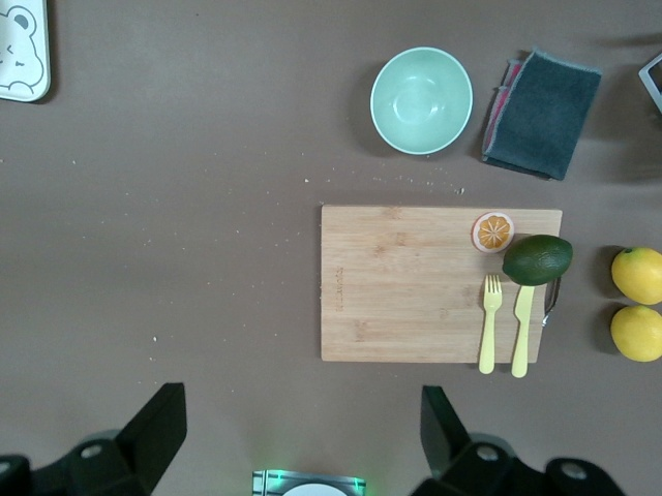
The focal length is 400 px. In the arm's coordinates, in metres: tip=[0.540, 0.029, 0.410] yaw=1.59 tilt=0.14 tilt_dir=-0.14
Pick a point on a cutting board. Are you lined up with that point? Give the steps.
Cutting board: pixel (403, 268)
Where the gripper would land: (328, 220)
Error right in the image: about 0.105 m
Error up in the image: about -0.069 m
Image right, in the arm's axes = (cos(yaw), sin(yaw)) = (cos(1.59), sin(1.59)) = (-0.019, 1.000)
Image up, in the arm's axes = (-sin(yaw), cos(yaw)) = (-1.000, -0.019)
Move = error right * image right + error up * image up = 0.105 * (-0.019, 1.000) + (-0.069) * (-1.000, -0.019) = (0.067, 0.106) m
Target = tip + move = (0.540, 0.029) + (0.067, 0.106) = (0.607, 0.135) m
Length of the move = sqrt(0.067^2 + 0.106^2) = 0.125 m
Lined up (within 0.02 m)? 0.125 >= 0.02, so no
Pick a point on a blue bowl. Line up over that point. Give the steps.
Blue bowl: pixel (421, 98)
Where the gripper would land: (328, 220)
Error right in the image: about 0.120 m
Error up in the image: about 0.157 m
Image right, in the arm's axes = (cos(yaw), sin(yaw)) = (cos(1.59), sin(1.59)) = (-0.019, 1.000)
Image up, in the arm's axes = (-sin(yaw), cos(yaw)) = (-1.000, -0.019)
Move = error right * image right + error up * image up = 0.120 * (-0.019, 1.000) + 0.157 * (-1.000, -0.019) = (-0.159, 0.117) m
Target = tip + move = (0.540, 0.029) + (-0.159, 0.117) = (0.381, 0.146) m
Length of the move = sqrt((-0.159)^2 + 0.117^2) = 0.197 m
Lined up already (within 0.02 m)? 0.197 >= 0.02, so no
